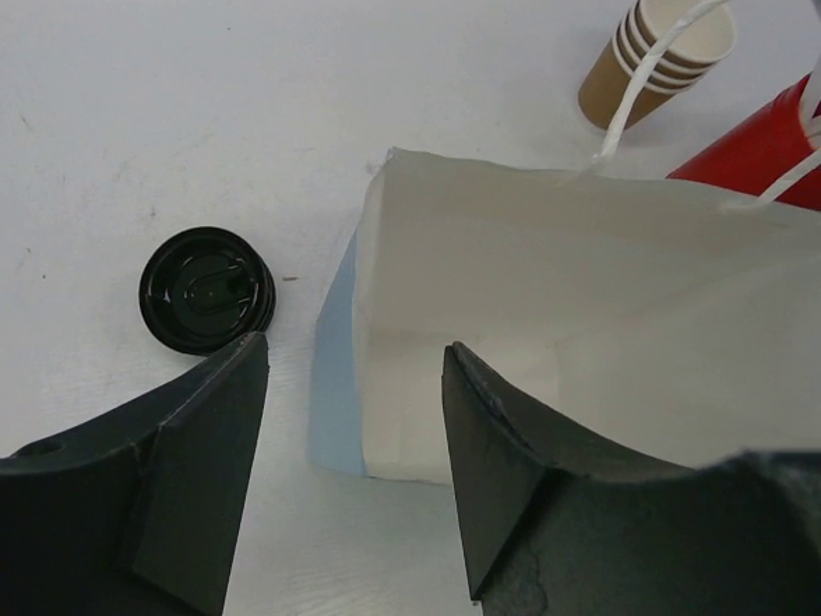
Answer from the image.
> Dragging the red cup near x=758, y=148 to the right in the image: toward the centre or away from the centre?
away from the centre
> If the red cup near x=758, y=148 were nudged slightly to the right from the camera's view, would the red cup near x=758, y=148 and the loose black lid near x=207, y=288 end up closer together or further apart?
further apart
> Which is safer from a crop that removes the bottom part of the photo, the red cup near x=758, y=148 or the loose black lid near x=207, y=288?
the red cup
